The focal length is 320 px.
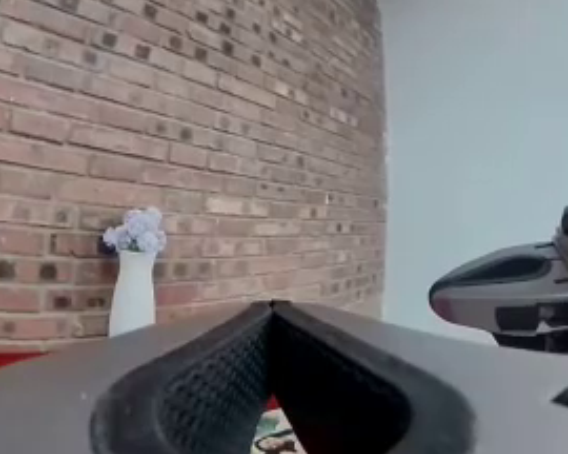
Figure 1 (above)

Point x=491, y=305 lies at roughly 202 mm from the camera.
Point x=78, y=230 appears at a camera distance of 601 mm.
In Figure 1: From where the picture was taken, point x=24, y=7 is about 427 mm away.
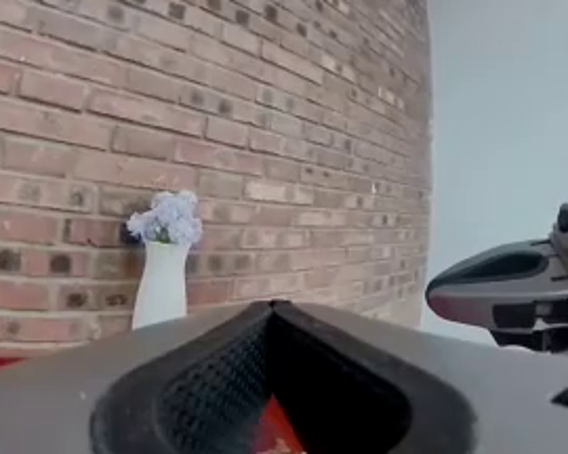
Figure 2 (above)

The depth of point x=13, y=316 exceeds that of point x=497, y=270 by 192 mm.
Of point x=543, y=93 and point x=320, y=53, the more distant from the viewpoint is point x=543, y=93.
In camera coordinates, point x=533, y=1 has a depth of 999 mm.
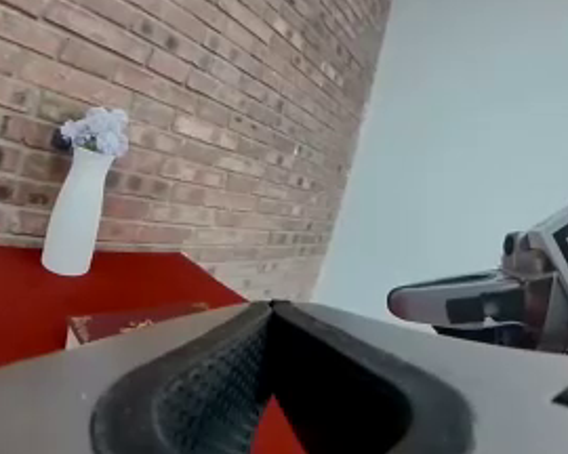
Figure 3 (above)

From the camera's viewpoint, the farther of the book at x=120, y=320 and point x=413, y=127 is point x=413, y=127.
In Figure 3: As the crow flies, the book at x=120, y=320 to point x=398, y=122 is 1478 mm.
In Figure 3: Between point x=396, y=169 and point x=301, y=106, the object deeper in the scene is point x=396, y=169.
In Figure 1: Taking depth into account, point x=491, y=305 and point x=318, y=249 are 1005 mm apart.
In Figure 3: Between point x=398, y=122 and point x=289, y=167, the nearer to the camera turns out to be point x=289, y=167.
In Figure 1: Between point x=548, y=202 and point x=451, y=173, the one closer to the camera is point x=548, y=202.
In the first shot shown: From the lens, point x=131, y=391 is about 61 mm away.
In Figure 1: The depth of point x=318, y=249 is 1206 mm.
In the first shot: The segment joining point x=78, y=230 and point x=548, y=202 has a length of 1607 mm.
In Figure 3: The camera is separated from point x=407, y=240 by 1463 mm.
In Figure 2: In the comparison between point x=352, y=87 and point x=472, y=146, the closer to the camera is point x=352, y=87.
